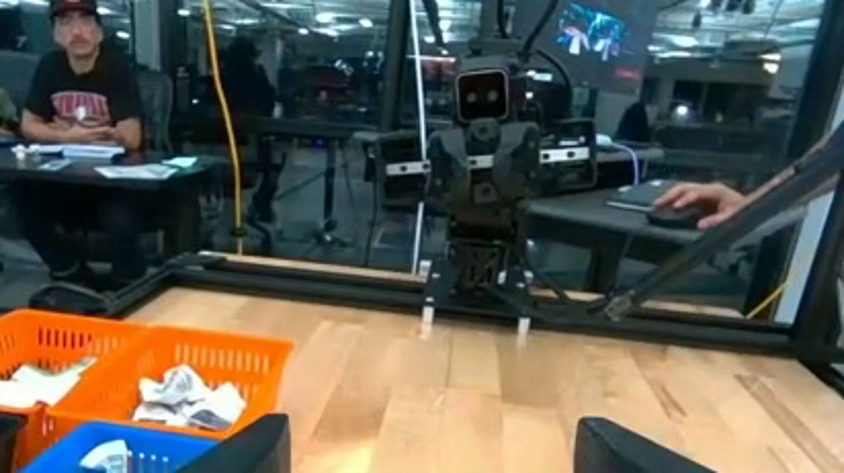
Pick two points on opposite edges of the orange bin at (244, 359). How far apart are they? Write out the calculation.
Actual span ~ 12.6 cm
Opposite edges: (82, 377), (279, 387)
Span in the image = sqrt((279 - 82)**2 + (387 - 377)**2) = 197 px
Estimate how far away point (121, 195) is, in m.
2.131
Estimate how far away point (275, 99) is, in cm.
286.7
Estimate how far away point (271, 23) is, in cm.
278.8
